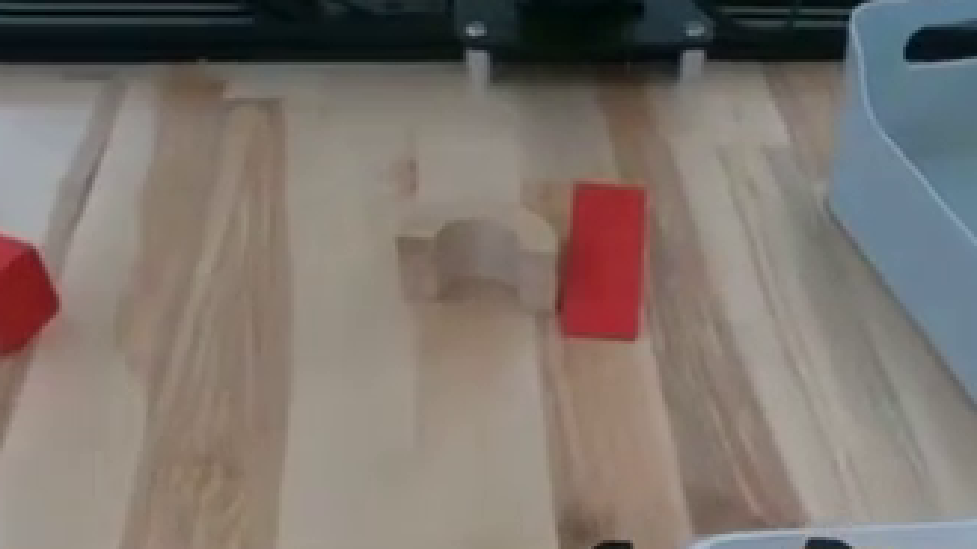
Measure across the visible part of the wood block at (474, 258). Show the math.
Physical size ~ 5.8 cm
Endpoints: (399, 258), (556, 258)
Size in the image = 556 - 399 = 157 px
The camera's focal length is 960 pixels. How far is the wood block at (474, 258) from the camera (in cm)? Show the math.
Depth = focal length * physical size / size in the image = 960 * 5.8 / 157 = 35.5 cm
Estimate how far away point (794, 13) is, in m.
0.498
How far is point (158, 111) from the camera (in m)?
0.430
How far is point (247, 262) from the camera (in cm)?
37.2
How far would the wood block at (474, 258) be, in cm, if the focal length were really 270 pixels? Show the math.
Depth = focal length * physical size / size in the image = 270 * 5.8 / 157 = 10.0 cm
